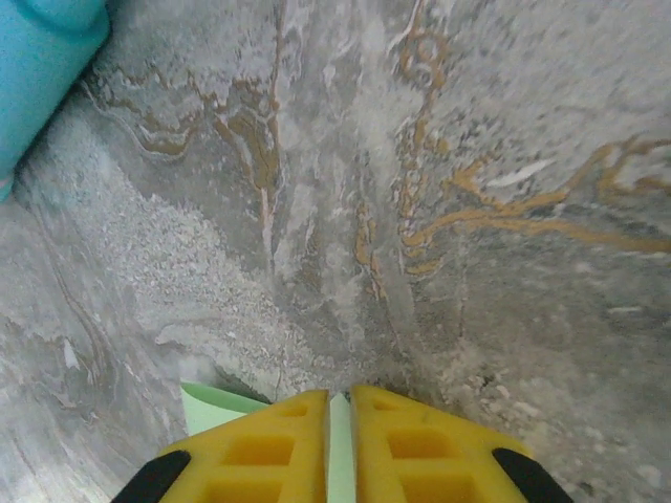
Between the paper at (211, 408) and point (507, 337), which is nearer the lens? Point (507, 337).
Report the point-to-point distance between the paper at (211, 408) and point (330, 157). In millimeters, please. Approx. 87 mm.
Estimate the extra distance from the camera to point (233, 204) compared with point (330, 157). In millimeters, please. Approx. 25 mm.
